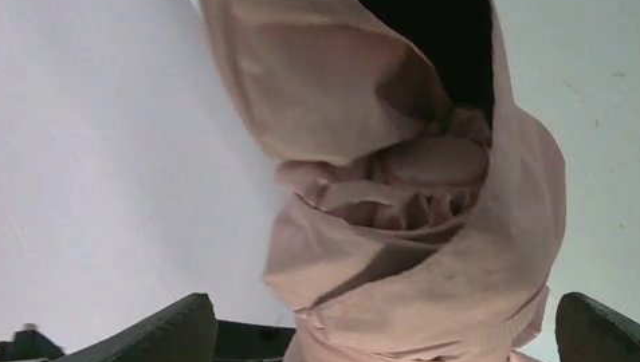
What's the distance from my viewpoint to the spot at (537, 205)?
132 millimetres

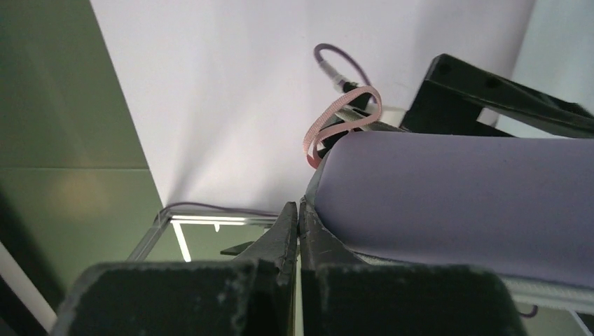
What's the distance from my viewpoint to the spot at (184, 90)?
755 millimetres

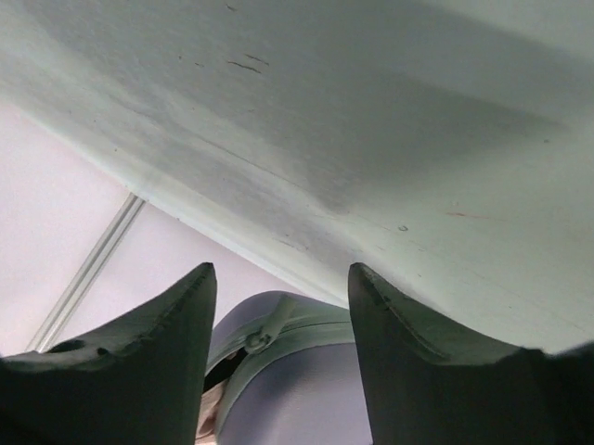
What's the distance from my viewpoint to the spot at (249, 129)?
122 millimetres

